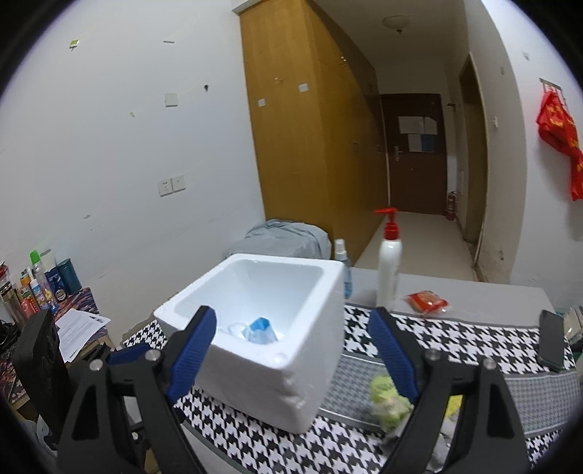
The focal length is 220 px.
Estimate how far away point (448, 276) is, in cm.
165.8
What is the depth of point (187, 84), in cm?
101.1
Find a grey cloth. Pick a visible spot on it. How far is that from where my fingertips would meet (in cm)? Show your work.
Where the fingertips would meet: pixel (293, 309), depth ~ 12.9 cm
Grey cloth: pixel (278, 237), depth ~ 154.1 cm
Forward = object depth - fingertip depth = 154.1 - 12.9 = 141.2 cm
Right of the fingertips ~ -9.6 cm
Down from the fingertips ~ -10.6 cm
Straight-line distance = sqrt(forward**2 + right**2 + down**2) = sqrt(141.2**2 + (-9.6)**2 + (-10.6)**2) = 141.9 cm
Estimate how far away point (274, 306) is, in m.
0.342
